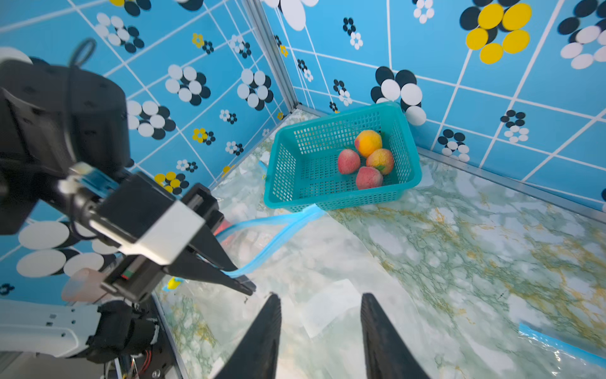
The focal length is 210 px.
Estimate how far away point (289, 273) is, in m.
0.483
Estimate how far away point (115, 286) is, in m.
0.159
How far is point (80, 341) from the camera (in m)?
0.360
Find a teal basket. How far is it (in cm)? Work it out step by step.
Position in the image: (341, 202)
Edges: (267, 170), (416, 147)
Span in pixels = sqrt((416 - 267)^2 + (170 - 147)^2) = 151 px
Real span ≈ 34.8 cm
Depth = focal length * real span / span in pixels = 210 * 34.8 / 151 = 48.4 cm
